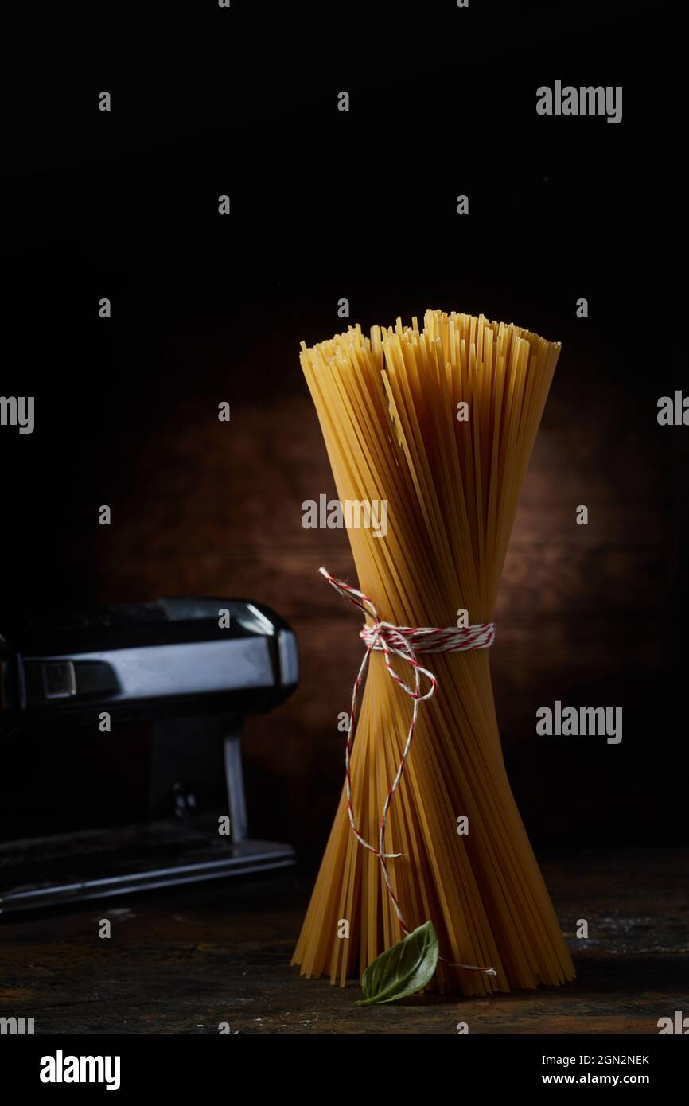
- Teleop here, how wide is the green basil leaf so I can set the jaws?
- The real-world width of the green basil leaf is close to 0.019 meters.
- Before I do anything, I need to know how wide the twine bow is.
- A gripper closing on the twine bow needs an opening of about 0.054 meters.
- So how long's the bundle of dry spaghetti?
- The actual length of the bundle of dry spaghetti is close to 0.253 meters.
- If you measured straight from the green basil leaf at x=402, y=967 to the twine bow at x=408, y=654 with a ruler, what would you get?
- Going straight from the green basil leaf at x=402, y=967 to the twine bow at x=408, y=654 covers 0.115 meters.
